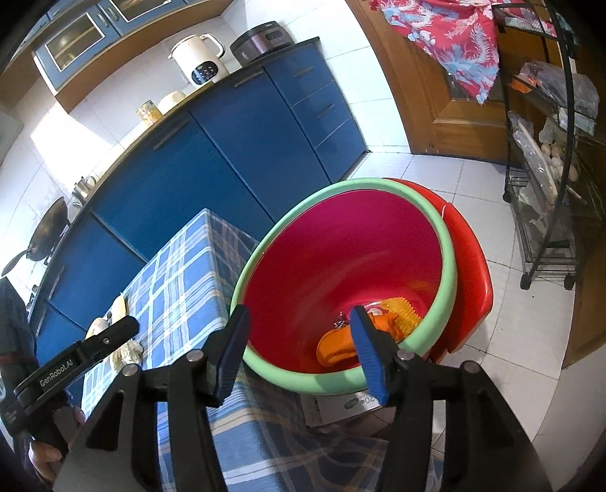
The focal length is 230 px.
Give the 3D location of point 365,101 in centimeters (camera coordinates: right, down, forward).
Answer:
(34.4, -80.3, 102.8)

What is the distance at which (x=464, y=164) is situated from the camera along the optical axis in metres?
0.886

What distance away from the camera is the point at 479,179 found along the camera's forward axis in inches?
31.26

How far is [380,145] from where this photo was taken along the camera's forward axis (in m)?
1.233

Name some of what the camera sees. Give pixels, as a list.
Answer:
- black wire rack [548, 170]

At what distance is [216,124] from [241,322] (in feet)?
2.725

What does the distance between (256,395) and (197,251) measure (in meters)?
0.254

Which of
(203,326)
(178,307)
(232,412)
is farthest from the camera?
(178,307)

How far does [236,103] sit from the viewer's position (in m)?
0.730

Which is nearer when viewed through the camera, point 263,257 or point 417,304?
point 263,257

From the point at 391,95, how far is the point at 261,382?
1.249m

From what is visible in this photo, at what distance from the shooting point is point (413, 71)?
69.7cm

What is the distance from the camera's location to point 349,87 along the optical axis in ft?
3.303

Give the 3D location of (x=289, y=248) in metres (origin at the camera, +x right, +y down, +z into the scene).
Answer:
(-0.017, -0.004, 0.335)

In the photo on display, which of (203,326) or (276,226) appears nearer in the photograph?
(203,326)

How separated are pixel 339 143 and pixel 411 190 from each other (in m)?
1.053

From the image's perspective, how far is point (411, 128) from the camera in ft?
3.190

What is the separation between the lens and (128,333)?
14.9 cm
